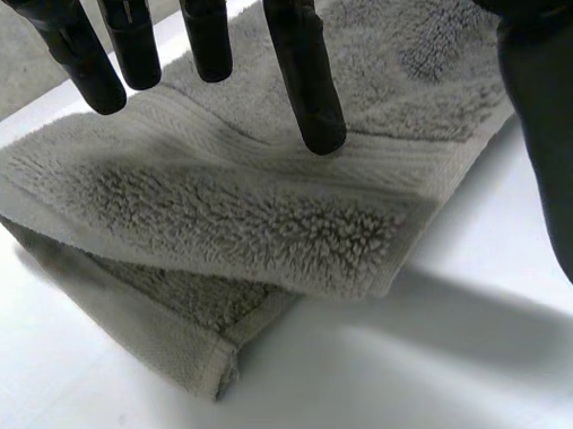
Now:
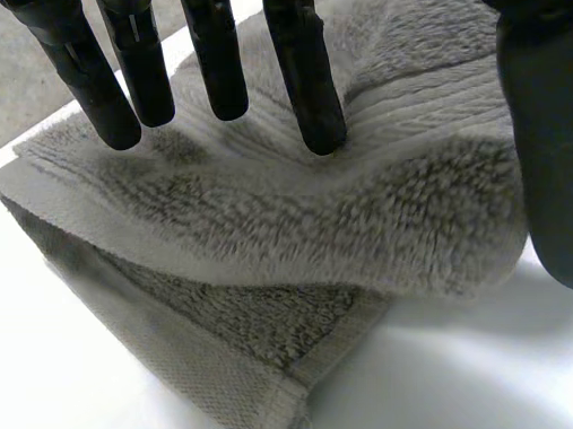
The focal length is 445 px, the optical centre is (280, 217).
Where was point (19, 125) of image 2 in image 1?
[1, 111]
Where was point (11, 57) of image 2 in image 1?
out of view
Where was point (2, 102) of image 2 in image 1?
out of view
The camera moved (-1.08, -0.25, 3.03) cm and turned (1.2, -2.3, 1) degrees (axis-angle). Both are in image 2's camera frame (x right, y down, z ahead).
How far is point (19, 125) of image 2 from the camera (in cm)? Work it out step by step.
Match in image 1: (1, 111)
Lens distortion: small
Corrected for the turn = (1, 111) rotated by (-1.2, 2.3, -1) degrees = (25, 128)
Disparity in x = 25 - 19 = 6 px, too small to triangulate
Depth ≈ 56.8 cm
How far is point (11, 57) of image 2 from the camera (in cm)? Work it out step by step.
Match in image 1: out of view, so can't triangulate
Depth ≈ 54.6 cm
